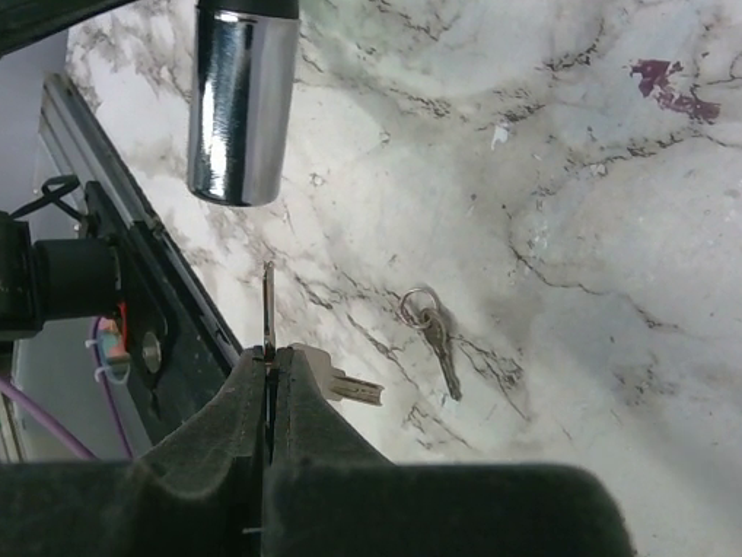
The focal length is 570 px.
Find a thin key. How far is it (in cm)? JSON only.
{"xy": [436, 334], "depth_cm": 21.3}
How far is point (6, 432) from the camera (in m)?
2.188
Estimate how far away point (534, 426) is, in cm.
18.4
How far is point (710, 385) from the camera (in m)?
0.143
